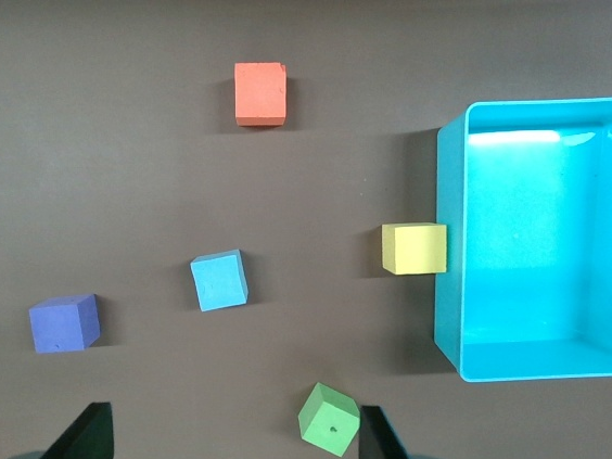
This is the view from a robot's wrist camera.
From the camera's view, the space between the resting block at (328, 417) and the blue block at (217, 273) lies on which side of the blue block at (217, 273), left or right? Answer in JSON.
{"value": "right"}

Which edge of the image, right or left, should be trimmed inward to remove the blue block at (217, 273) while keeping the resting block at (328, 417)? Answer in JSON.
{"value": "left"}

